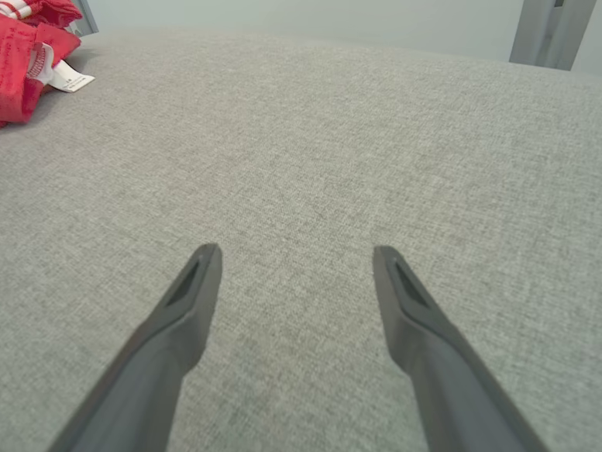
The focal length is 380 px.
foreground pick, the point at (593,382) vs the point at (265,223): the point at (593,382)
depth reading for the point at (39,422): 11.1 cm
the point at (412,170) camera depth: 17.1 cm
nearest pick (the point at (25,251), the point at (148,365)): the point at (148,365)
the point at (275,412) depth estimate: 10.5 cm
